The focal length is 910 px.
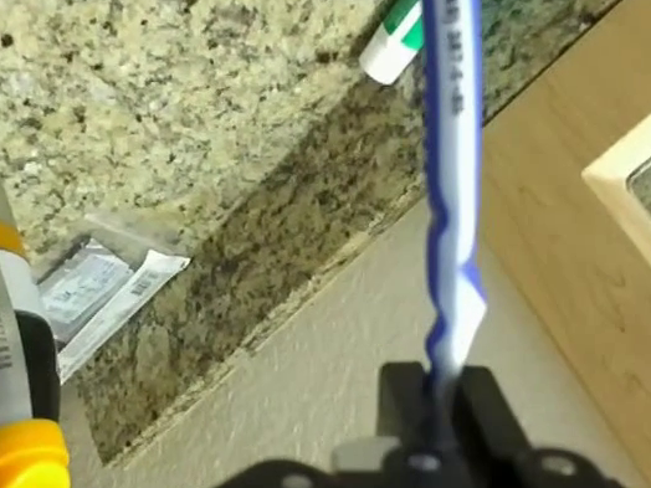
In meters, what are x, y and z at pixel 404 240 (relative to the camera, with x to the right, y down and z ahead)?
(0.042, -0.001, 0.490)

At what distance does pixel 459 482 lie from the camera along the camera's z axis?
0.401 ft

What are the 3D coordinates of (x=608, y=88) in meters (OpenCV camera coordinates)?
(0.125, -0.068, 0.421)

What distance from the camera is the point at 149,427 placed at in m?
0.57

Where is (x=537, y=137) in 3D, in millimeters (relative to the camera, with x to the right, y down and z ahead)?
(99, -50, 442)

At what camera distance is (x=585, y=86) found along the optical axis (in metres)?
0.43

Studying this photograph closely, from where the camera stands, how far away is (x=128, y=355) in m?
0.60

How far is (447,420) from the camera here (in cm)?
14.9

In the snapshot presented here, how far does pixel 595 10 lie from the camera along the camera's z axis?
430 millimetres

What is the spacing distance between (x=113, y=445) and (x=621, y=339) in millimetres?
345

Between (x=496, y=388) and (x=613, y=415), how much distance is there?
26.8cm

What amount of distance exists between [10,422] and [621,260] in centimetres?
26.4

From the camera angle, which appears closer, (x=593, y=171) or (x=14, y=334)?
(x=14, y=334)

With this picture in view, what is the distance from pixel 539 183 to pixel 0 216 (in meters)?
0.24

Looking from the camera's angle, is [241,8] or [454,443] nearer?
[454,443]

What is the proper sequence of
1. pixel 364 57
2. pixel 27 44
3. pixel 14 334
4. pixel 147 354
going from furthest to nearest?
pixel 147 354
pixel 364 57
pixel 27 44
pixel 14 334

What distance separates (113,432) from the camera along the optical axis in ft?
1.96

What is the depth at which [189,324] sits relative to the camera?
570 millimetres

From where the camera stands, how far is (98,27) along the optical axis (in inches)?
16.39

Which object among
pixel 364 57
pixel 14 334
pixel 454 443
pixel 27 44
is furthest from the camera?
pixel 364 57

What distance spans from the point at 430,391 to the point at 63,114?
1.112ft

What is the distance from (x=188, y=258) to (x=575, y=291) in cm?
25.6

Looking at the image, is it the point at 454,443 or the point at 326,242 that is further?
the point at 326,242
